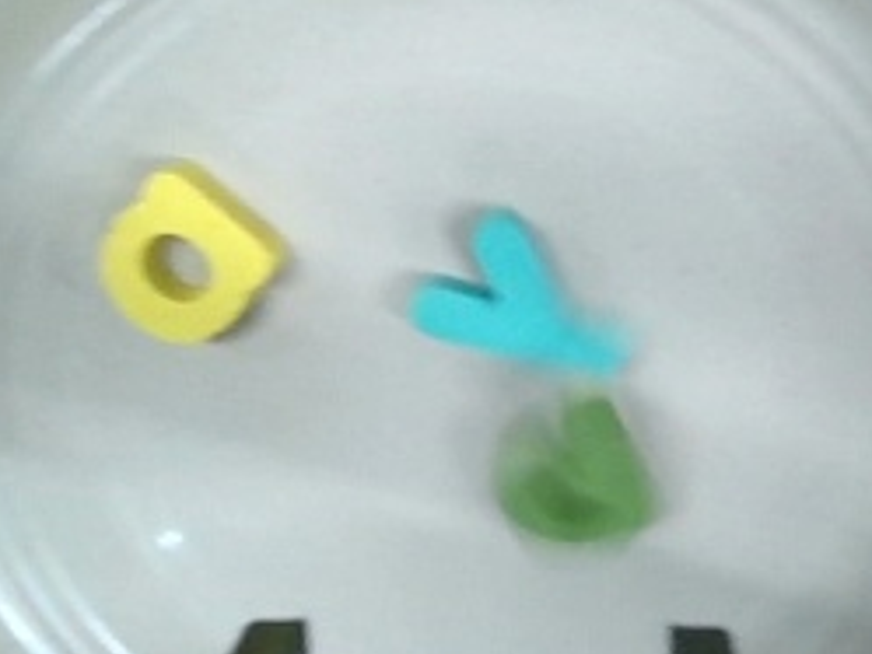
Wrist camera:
In terms of width, is the dark green letter seen at <576, 470> larger than 0.04 meters? Write 1 for yes and 0 for no.
0

right or left: where does the yellow letter seen at <194, 253> have to go to get to the beige plate seen at <856, 103>?
right

Going by the image alone, is the beige plate seen at <856, 103> on the right or the left of the dark green letter seen at <576, 470>?
right

Considering only the vertical axis of the image, is the dark green letter seen at <576, 470> down or up from the yellow letter seen at <194, 253>?
down

Tell me whether the beige plate seen at <856, 103> needs to go down or up in the image to reach the dark green letter seen at <576, 470>.
down

